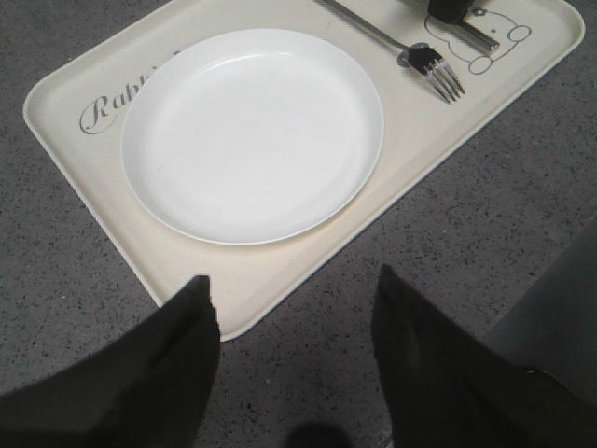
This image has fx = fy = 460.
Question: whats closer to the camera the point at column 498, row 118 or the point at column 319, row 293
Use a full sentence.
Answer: Of the point at column 498, row 118 and the point at column 319, row 293, nearest the camera position is the point at column 319, row 293.

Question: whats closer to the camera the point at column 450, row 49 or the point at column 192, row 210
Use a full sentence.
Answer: Of the point at column 450, row 49 and the point at column 192, row 210, nearest the camera position is the point at column 192, row 210.

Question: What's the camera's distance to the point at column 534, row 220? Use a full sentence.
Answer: From the lens, the point at column 534, row 220 is about 29.2 cm away.

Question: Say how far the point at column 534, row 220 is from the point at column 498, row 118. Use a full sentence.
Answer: Going straight from the point at column 534, row 220 to the point at column 498, row 118 covers 8.2 cm.

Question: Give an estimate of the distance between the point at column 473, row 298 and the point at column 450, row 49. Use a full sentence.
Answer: From the point at column 473, row 298 to the point at column 450, row 49 it is 19.9 cm.

